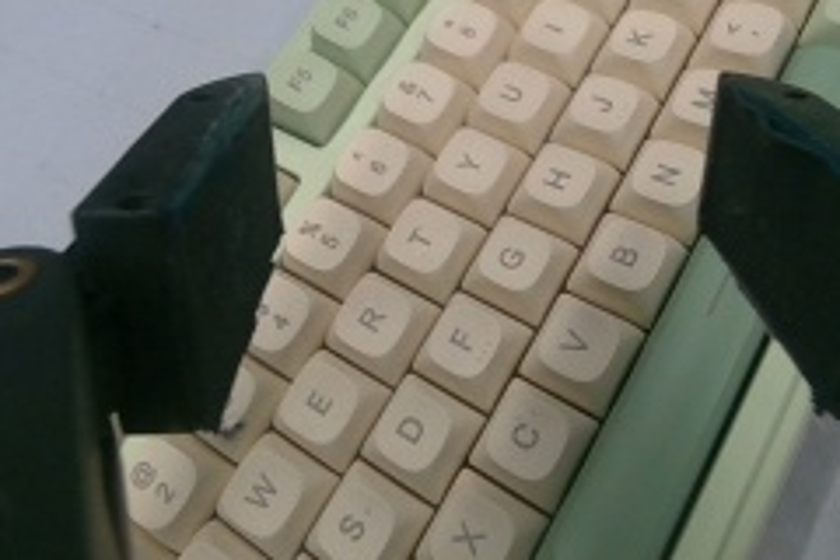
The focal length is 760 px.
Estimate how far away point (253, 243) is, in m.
0.10
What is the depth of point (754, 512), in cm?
12.7
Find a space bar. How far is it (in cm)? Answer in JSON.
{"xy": [624, 505], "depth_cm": 12.5}
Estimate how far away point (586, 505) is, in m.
0.13
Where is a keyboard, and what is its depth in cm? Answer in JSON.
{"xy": [509, 428], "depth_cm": 13.5}
